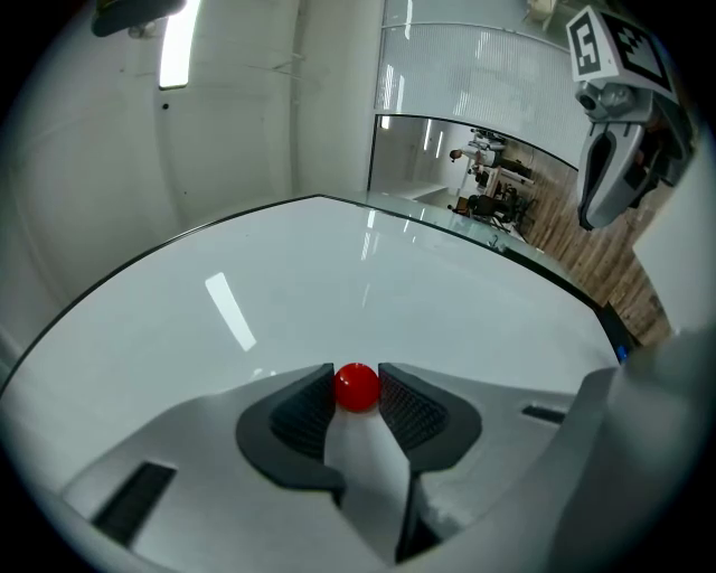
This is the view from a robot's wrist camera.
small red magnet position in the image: (x=356, y=387)
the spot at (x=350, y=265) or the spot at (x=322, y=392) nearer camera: the spot at (x=322, y=392)
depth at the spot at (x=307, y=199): 47.2 centimeters
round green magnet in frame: 0
